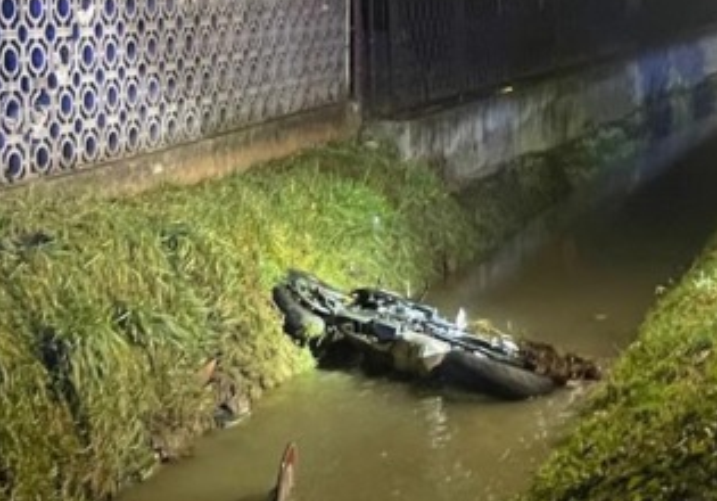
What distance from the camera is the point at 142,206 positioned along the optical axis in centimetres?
970

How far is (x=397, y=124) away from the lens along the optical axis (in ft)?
47.1

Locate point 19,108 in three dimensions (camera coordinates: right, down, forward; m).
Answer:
(-2.19, -0.92, 9.18)

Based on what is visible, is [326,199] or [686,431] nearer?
[686,431]

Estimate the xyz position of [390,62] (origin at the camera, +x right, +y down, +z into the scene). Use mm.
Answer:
(328, -1938, 14793)

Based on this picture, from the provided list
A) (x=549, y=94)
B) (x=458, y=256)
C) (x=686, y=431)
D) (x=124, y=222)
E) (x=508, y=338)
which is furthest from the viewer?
(x=549, y=94)

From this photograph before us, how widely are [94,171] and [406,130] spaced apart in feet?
17.1

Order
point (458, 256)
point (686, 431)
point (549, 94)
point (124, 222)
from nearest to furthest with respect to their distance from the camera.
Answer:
point (686, 431), point (124, 222), point (458, 256), point (549, 94)

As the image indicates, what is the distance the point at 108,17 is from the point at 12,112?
1.37m

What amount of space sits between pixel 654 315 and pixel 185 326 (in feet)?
12.3

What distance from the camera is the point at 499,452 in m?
8.56

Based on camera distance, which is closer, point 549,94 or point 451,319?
point 451,319

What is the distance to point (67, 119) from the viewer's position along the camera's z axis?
971 centimetres

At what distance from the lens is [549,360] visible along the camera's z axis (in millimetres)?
10040

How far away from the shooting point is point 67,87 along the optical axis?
382 inches

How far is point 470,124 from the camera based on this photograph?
16.0 m

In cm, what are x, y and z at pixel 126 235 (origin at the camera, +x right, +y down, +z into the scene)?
(-144, -9, 878)

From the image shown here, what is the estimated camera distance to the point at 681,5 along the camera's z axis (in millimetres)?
31033

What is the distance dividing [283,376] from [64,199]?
6.47ft

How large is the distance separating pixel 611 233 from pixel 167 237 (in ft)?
26.8

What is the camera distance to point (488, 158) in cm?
1668

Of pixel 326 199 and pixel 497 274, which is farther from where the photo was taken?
pixel 497 274

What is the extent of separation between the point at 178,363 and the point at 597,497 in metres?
3.20
